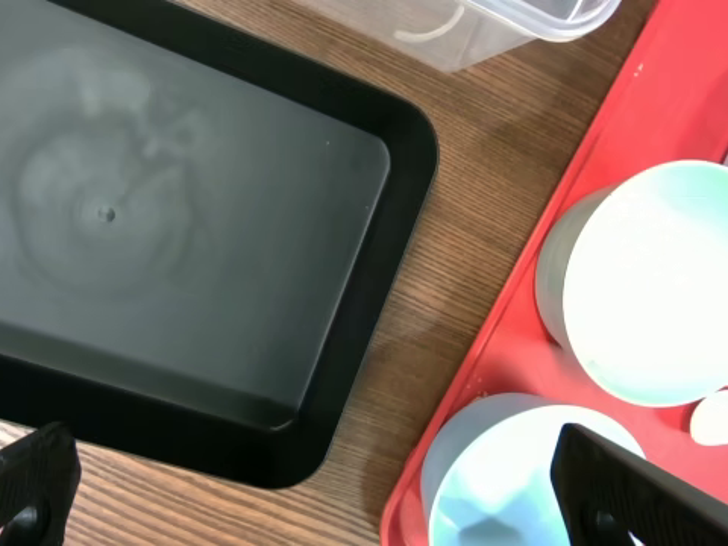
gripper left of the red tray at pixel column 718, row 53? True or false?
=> true
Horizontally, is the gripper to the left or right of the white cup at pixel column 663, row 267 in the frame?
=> left
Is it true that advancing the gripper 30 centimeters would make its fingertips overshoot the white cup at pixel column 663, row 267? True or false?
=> true
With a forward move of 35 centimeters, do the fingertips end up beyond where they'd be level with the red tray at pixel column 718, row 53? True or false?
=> true
